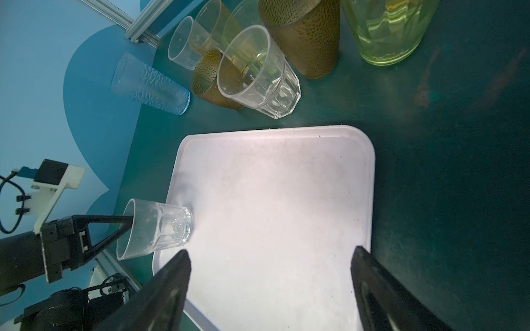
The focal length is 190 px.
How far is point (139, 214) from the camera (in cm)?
28.2
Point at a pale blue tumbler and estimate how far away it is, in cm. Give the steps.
Location: (138, 83)
Edges: (143, 103), (159, 72)
Size in pixels = √((159 - 143)² + (103 - 72)²) = 35 px
Physical size ≈ 7.1 cm
Depth = focal length × physical size / size in pixels = 190 × 7.1 / 35 = 38.5 cm
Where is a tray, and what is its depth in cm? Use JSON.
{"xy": [277, 190], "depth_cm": 24.8}
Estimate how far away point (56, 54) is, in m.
0.549
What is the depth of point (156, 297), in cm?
6.8
